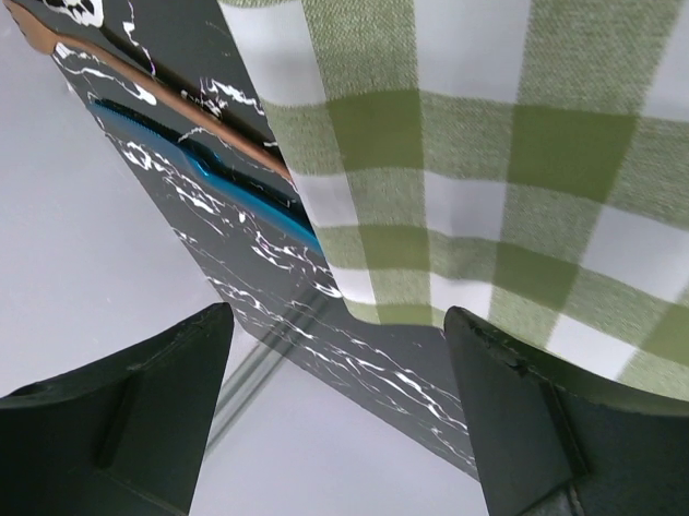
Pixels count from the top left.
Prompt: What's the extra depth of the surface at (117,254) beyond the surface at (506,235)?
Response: 22.0 centimeters

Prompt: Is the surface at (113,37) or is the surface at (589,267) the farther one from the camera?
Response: the surface at (113,37)

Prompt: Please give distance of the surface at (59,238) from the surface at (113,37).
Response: 17.6 centimeters

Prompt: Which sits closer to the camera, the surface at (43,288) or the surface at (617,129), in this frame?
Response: the surface at (617,129)

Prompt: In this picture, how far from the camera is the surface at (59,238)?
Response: 31.2 centimeters

